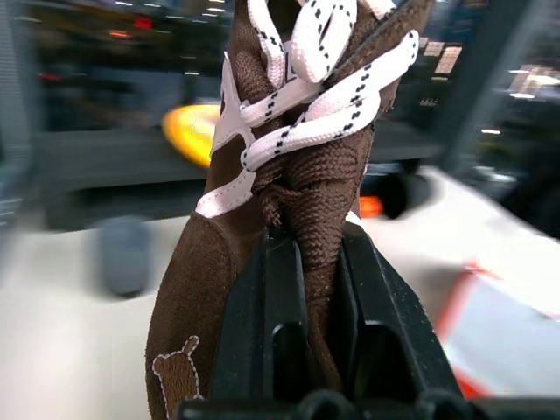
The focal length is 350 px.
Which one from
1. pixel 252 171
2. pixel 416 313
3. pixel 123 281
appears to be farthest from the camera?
pixel 123 281

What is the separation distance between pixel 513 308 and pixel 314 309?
0.353m

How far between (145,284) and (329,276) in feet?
1.035

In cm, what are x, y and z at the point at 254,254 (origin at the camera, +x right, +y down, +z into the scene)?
(-0.6, 1.0, 7.5)

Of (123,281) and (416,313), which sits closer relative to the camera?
(416,313)

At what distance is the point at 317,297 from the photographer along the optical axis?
72 millimetres

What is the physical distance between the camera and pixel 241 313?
6.3 cm

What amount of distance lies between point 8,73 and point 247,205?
59.5 cm

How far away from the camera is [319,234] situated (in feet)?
0.242

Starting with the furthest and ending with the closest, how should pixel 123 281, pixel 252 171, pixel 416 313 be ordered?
pixel 123 281
pixel 252 171
pixel 416 313

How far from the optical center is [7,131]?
1.784 feet

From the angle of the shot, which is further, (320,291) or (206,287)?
(206,287)

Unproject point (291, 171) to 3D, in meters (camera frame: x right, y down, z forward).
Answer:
(0.003, -0.009, 0.079)

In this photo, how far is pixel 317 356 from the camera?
0.212ft

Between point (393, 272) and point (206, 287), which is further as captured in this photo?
point (206, 287)

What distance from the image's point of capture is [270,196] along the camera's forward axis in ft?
0.273

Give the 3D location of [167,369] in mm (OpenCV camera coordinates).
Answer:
(-32, 45, 96)

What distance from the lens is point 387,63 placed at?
2.81 inches

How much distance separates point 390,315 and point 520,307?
35.3 centimetres

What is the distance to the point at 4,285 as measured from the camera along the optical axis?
323 millimetres

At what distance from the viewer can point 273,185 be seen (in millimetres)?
83

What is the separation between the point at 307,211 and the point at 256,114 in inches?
1.24
